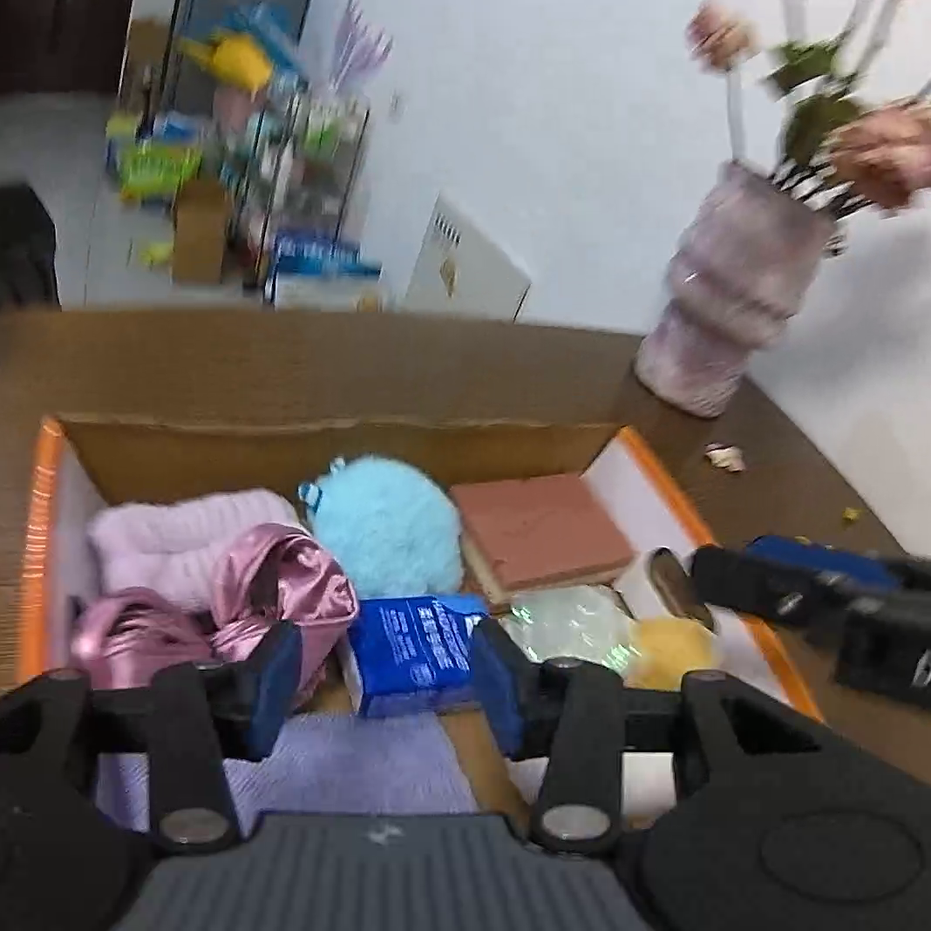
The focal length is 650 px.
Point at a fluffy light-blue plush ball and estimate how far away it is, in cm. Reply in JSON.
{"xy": [378, 513], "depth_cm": 31.3}
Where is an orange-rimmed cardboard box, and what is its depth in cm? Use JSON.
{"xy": [92, 462], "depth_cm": 28.7}
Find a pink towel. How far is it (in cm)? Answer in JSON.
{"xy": [165, 548], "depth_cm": 26.4}
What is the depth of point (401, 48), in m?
1.545
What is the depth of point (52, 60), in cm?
317.3
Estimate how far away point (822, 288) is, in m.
0.623
